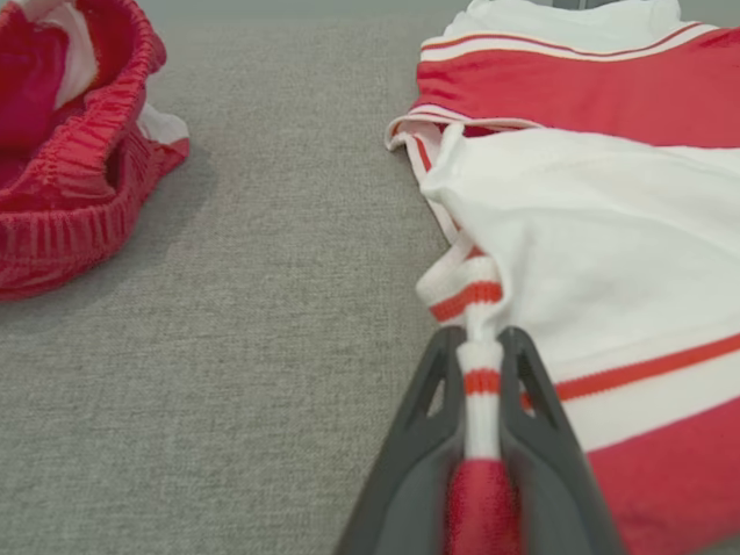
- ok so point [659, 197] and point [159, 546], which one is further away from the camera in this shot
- That's point [659, 197].
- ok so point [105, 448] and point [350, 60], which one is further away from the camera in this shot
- That's point [350, 60].
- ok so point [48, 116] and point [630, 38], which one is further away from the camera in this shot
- That's point [630, 38].
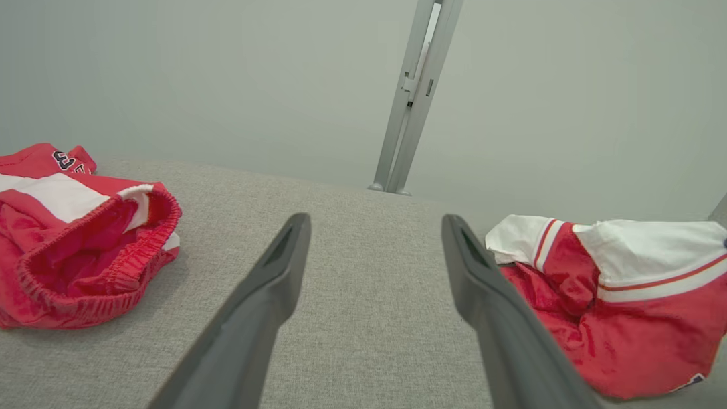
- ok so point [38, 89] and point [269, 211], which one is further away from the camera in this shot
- That's point [38, 89].
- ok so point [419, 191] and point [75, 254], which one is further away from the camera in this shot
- That's point [419, 191].
